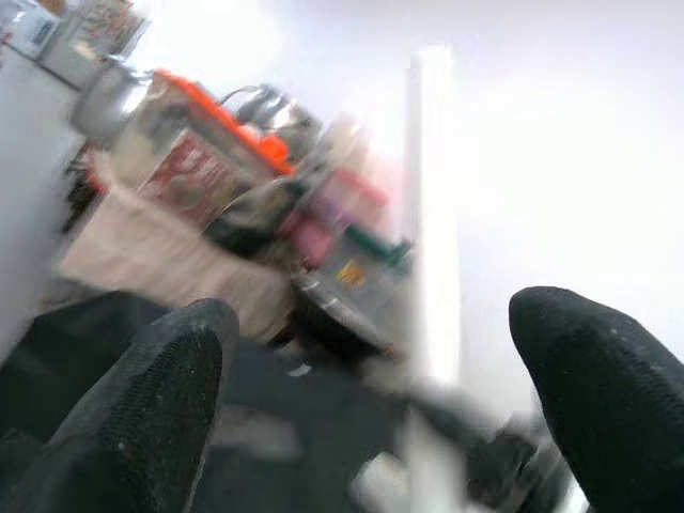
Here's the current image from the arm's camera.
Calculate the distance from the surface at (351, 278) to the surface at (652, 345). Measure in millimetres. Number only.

976

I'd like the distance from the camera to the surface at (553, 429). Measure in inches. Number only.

3.3

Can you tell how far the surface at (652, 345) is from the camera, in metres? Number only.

0.069

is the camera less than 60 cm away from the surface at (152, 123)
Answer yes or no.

No

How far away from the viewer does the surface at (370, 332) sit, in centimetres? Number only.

92.1

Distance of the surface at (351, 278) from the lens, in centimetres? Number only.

104.4

